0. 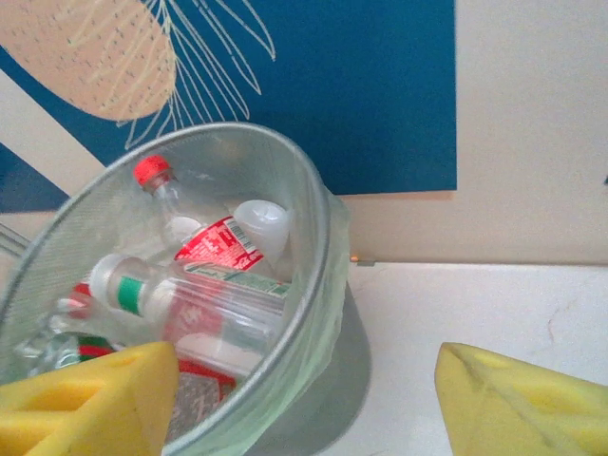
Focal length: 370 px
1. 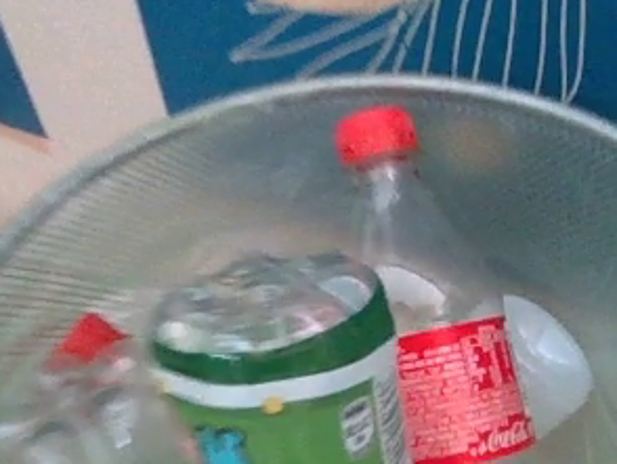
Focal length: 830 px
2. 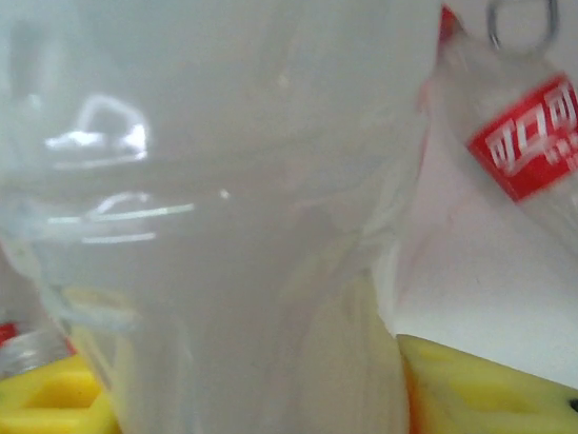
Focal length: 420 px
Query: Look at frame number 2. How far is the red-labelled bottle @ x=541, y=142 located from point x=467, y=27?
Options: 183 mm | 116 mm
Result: 116 mm
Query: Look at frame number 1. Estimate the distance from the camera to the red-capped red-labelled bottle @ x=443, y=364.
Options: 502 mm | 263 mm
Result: 263 mm
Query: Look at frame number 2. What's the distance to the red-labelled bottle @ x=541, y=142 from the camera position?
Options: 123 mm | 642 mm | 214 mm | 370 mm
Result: 214 mm
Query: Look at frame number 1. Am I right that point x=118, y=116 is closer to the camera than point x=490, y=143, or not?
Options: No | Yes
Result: No
